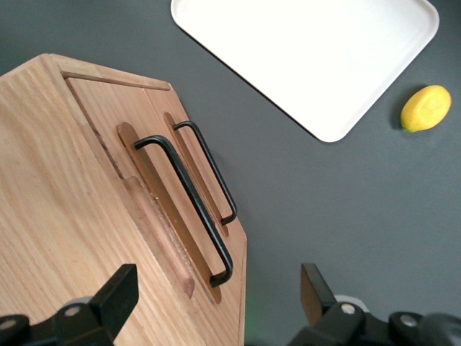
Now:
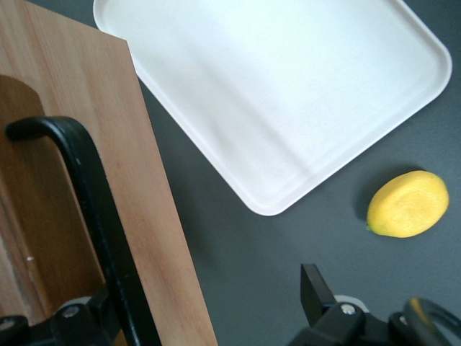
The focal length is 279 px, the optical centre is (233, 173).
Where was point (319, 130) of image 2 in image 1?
[361, 73]
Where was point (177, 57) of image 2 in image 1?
[249, 39]
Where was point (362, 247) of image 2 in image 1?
[399, 148]
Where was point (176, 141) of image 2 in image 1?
[254, 104]
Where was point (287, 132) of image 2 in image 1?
[339, 80]
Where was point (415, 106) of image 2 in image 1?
[419, 46]
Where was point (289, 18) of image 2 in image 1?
out of view
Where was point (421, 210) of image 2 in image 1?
[438, 108]
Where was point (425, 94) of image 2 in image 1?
[424, 37]
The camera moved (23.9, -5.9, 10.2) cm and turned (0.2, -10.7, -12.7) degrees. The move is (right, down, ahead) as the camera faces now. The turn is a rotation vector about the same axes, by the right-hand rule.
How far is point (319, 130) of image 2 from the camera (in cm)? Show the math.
Match in image 1: (361, 73)
Lens distortion: small
Corrected for the turn = (361, 73) rotated by (-0.2, 10.7, 12.7) degrees = (453, 102)
Disparity in x = 453 − 319 = 134 px
Pixels from centre = 453 − 233 = 220 px
Depth = (focal length × move right − pixels from centre × move ahead) ÷ disparity = (279 × 23.9 − 220 × 10.2) ÷ 134 = (6668.1 − 2244) ÷ 134 = 4424.1 ÷ 134 = 33.0 cm
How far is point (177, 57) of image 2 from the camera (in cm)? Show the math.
Match in image 1: (249, 39)
Lens distortion: small
Corrected for the turn = (249, 39) rotated by (-0.2, 10.7, 12.7) degrees = (333, 48)
Disparity in x = 333 − 177 = 156 px
Pixels from centre = 333 − 233 = 100 px
Depth = (focal length × move right − pixels from centre × move ahead) ÷ disparity = (279 × 23.9 − 100 × 10.2) ÷ 156 = (6668.1 − 1020) ÷ 156 = 5648.1 ÷ 156 = 36.2 cm
